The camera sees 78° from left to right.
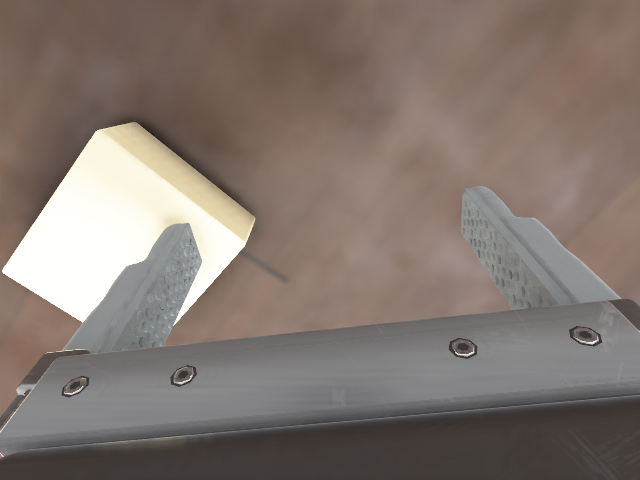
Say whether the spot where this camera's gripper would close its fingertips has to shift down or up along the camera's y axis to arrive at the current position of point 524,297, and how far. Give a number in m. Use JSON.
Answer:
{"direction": "down", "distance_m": 0.022}

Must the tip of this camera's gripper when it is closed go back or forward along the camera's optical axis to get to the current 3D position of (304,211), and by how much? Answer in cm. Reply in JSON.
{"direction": "forward", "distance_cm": 5.9}

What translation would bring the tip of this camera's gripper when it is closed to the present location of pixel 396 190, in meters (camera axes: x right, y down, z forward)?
(0.040, -0.022, 0.056)

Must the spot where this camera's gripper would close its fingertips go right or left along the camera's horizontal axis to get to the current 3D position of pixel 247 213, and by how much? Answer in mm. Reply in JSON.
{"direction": "left", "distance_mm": 43}

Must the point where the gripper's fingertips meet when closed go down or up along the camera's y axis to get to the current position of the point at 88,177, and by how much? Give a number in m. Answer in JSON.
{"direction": "up", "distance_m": 0.022}

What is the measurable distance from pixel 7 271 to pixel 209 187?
10.3 centimetres

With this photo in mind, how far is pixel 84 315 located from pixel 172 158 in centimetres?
9.1

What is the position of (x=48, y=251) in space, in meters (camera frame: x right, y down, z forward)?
(-0.128, 0.005, 0.186)

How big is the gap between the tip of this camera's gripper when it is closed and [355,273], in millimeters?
81

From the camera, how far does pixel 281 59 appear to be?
0.636ft

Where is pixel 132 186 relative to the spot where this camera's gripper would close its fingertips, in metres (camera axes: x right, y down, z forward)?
(-0.086, -0.018, 0.011)

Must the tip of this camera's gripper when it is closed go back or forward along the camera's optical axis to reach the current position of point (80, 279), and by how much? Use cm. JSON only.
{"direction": "forward", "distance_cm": 2.8}

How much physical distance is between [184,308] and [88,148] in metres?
0.09

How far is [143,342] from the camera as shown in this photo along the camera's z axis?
0.12 meters

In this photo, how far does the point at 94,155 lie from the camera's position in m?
0.17

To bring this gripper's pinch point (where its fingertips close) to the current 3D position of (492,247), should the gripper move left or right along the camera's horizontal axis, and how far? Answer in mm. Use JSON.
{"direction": "right", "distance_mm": 54}

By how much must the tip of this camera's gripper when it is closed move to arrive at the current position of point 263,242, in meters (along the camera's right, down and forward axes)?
(-0.036, 0.007, 0.066)

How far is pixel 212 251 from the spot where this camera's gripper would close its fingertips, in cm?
6.0

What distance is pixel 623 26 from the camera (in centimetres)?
19.2

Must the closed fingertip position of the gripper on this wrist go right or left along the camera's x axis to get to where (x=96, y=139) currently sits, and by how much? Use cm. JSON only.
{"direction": "left", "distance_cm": 9.8}
